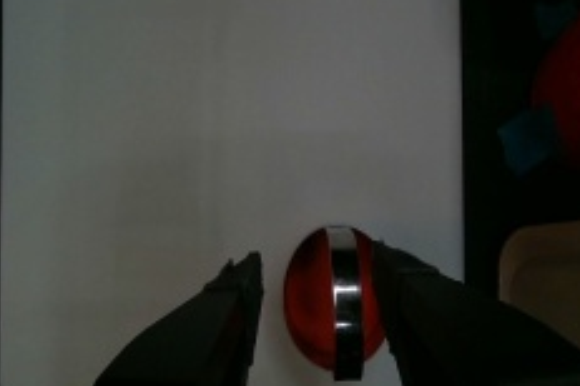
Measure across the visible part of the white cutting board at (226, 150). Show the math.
Actual span ~ 26.8 cm
Edge pixels: (3, 150), (460, 150)
Apparent span = 460 - 3 = 457 px
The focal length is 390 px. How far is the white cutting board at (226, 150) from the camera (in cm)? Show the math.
Depth = focal length * actual span / apparent span = 390 * 26.8 / 457 = 22.9 cm
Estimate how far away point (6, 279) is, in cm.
22.7
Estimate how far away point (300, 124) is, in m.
0.229
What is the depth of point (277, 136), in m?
0.229
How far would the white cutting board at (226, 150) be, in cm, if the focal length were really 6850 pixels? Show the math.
Depth = focal length * actual span / apparent span = 6850 * 26.8 / 457 = 401.7 cm
